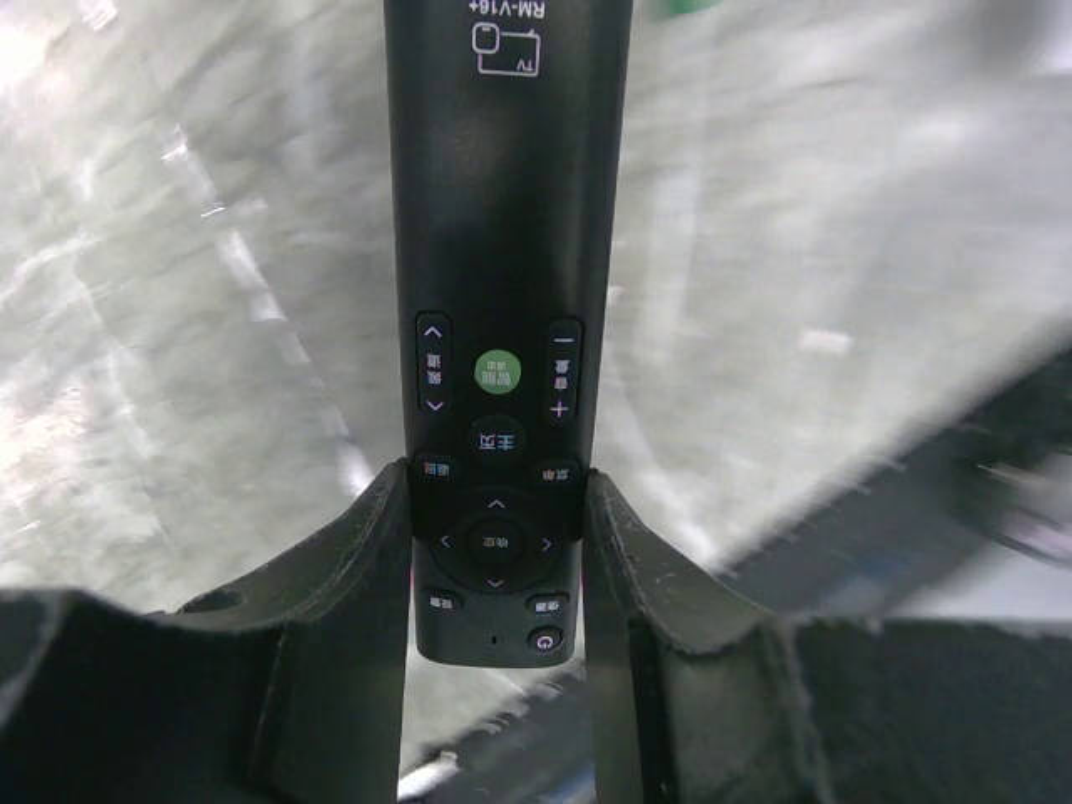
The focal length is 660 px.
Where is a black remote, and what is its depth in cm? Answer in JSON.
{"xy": [508, 87], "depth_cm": 10.0}
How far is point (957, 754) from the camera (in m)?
0.030
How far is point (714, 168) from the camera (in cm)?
19.8
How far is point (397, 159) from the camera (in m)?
0.107
